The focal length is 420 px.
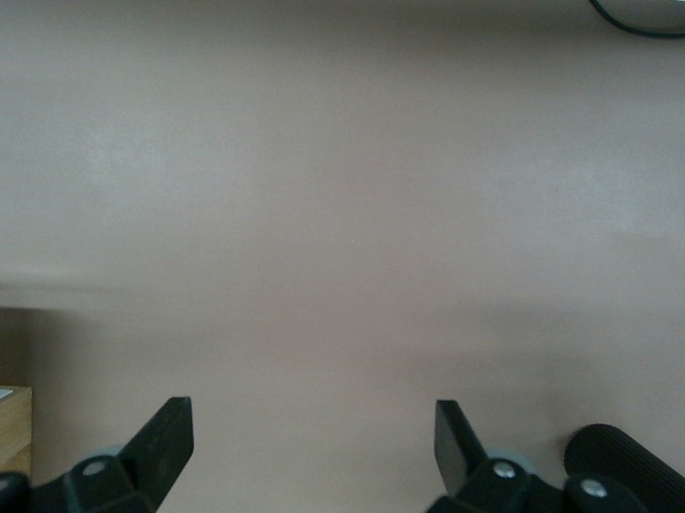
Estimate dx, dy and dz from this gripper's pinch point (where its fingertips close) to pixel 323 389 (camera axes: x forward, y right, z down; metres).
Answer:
(0.371, -0.017, 0.110)

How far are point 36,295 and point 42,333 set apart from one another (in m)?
0.050

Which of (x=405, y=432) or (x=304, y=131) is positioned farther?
(x=405, y=432)

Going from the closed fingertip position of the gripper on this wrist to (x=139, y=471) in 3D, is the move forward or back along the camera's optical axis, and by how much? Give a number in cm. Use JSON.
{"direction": "back", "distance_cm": 5.0}

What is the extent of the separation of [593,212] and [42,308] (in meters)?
0.710

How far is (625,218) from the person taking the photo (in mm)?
525

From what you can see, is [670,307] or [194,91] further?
[670,307]

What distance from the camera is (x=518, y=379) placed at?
0.539 m

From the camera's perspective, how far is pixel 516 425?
0.544 m

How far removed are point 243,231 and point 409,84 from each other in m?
0.273

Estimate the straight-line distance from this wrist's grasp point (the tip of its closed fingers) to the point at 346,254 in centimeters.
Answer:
36.4

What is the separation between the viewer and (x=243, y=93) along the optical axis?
0.502 metres

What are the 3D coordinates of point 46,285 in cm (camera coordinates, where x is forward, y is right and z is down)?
(51.7, -37.6, 3.5)

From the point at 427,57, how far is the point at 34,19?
47.2cm

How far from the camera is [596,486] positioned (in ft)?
0.308

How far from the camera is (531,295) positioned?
0.531 metres

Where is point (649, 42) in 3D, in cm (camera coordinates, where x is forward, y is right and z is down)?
(50.6, 37.4, -26.7)

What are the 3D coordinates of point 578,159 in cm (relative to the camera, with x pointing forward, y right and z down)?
(51.7, 29.4, -12.4)

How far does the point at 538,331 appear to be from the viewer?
535 millimetres

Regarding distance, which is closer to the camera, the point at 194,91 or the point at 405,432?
the point at 194,91

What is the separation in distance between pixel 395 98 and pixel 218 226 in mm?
269

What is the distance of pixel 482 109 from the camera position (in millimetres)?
510

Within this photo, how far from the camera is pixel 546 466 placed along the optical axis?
0.550 metres

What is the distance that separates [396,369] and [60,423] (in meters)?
0.442

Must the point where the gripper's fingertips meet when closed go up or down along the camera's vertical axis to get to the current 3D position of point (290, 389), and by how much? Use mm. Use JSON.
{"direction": "down", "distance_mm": 110}
